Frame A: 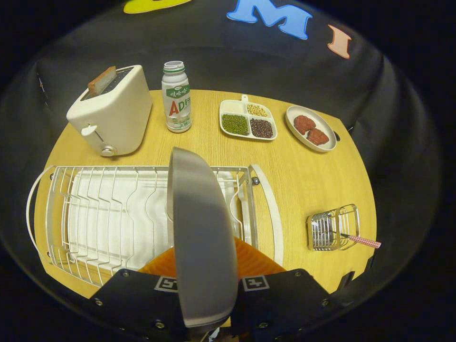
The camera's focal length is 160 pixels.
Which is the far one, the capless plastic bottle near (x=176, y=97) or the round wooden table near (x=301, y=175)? the round wooden table
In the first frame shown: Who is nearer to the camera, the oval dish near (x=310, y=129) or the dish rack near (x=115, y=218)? the dish rack
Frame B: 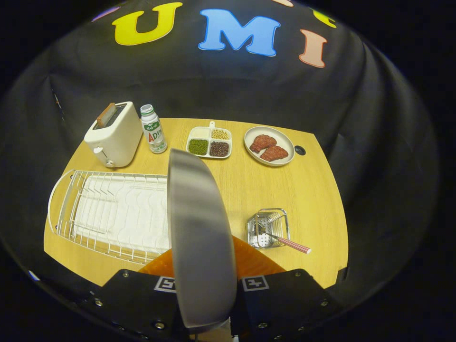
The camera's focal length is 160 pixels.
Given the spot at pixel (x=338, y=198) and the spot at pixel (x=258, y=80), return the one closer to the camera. the spot at pixel (x=338, y=198)
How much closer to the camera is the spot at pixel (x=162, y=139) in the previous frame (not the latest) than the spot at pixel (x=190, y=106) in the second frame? 14.5 inches
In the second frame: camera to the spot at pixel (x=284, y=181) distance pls 20.0 inches
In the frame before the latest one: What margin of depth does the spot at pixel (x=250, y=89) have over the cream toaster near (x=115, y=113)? 12.8 inches
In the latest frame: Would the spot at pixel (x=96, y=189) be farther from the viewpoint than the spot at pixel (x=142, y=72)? no
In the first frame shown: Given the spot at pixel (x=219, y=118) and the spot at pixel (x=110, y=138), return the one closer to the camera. the spot at pixel (x=110, y=138)
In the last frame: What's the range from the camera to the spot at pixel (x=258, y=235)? 13.4 inches
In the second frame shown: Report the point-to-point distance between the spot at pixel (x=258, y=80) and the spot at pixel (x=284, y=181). 21.3 inches
